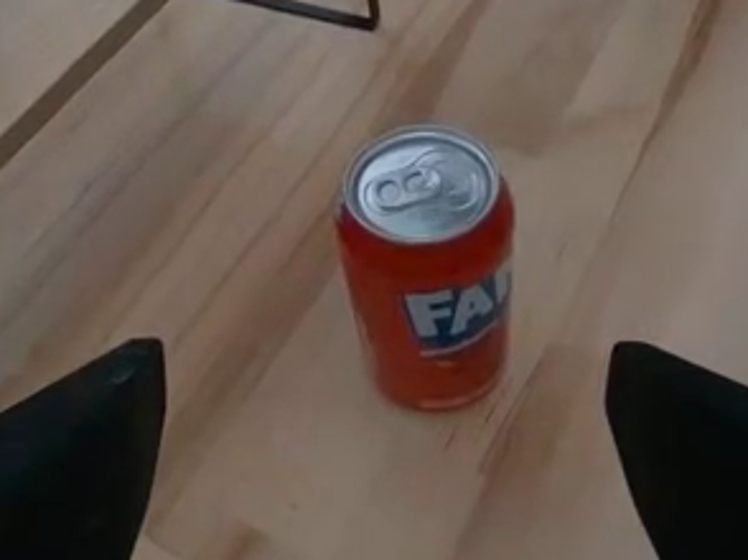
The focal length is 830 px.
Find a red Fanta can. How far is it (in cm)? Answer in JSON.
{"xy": [426, 271], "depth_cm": 28.0}
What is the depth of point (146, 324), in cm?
42.2
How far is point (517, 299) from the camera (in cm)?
39.6
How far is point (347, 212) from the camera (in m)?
0.291
